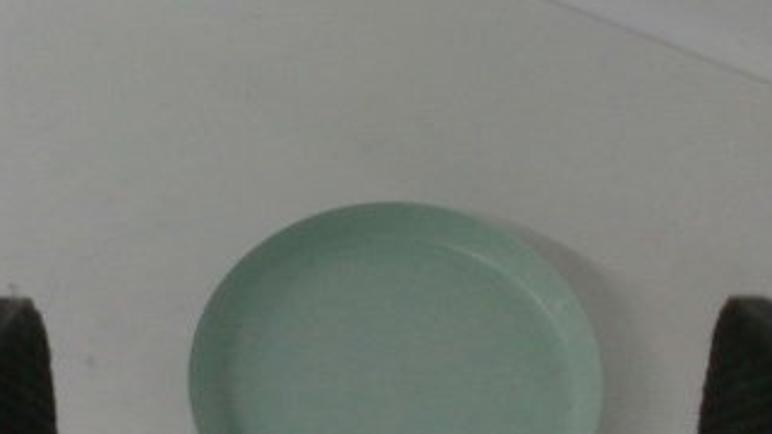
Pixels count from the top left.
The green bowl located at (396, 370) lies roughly 16.1 inches from the fingertips.
